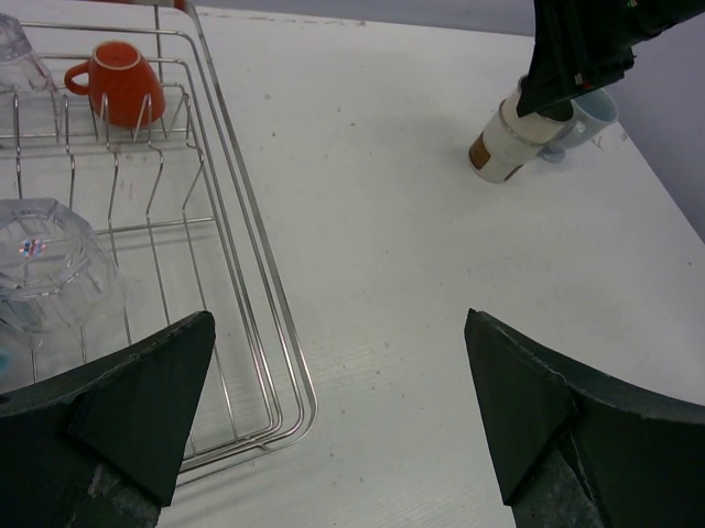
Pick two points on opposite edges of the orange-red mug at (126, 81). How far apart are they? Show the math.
Actual size ~ 6.7 cm
Edge pixels: (93, 110), (148, 64)
Size in the image = sqrt((148 - 93)**2 + (110 - 64)**2) = 72 px
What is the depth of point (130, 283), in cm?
36.8
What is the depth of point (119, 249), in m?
0.378
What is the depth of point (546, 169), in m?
0.626
